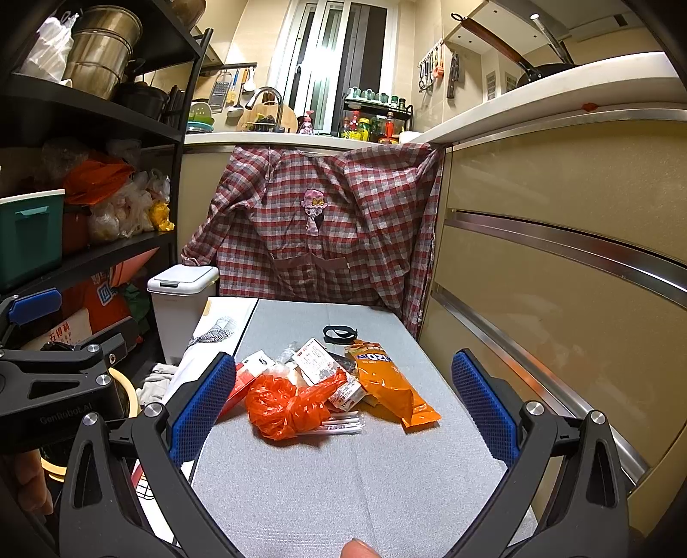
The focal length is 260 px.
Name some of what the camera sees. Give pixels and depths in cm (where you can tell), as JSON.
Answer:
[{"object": "white printed packet", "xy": [316, 356], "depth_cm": 38.9}, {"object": "grey mat", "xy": [344, 485], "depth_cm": 23.7}, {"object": "black ring", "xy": [340, 334]}, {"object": "crumpled orange plastic bag", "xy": [286, 404], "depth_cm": 29.4}, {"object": "orange snack wrapper", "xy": [395, 382]}]

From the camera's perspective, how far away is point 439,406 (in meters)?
0.384

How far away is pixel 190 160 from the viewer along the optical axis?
77.9cm

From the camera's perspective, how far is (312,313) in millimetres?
697

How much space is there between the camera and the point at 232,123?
1.226 m

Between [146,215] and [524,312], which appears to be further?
[146,215]

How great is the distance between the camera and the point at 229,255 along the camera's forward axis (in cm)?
86.4

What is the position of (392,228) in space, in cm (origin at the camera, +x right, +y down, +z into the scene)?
(12.5, -13.7, 65.8)

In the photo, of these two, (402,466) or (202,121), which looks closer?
(402,466)

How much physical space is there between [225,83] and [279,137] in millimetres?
910

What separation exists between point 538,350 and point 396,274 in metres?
0.461

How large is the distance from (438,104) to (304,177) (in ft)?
2.485

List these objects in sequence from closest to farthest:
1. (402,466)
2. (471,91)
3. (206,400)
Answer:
(206,400)
(402,466)
(471,91)

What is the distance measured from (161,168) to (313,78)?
1125 mm

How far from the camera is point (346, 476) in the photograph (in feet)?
0.820

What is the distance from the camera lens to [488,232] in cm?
41.1

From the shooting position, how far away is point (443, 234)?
0.570 m

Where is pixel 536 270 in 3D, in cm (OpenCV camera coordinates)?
(26.8, -1.6, 29.5)
